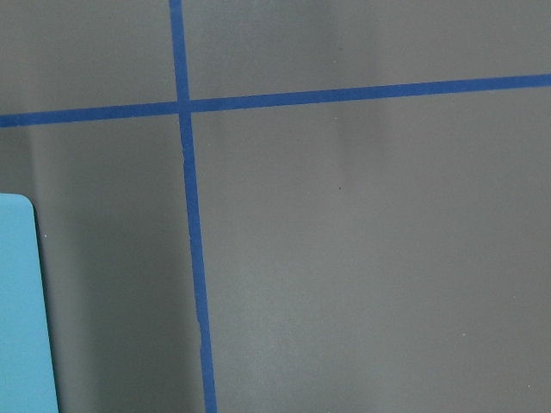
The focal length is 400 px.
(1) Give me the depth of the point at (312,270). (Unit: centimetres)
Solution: ~33.3 cm
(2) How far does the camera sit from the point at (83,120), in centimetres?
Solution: ~31.8 cm
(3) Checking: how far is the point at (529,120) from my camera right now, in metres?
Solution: ~0.326 m
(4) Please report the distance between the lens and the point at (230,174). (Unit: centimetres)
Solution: ~32.5 cm
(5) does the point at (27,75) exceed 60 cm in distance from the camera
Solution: nope
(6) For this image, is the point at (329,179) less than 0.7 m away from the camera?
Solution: yep
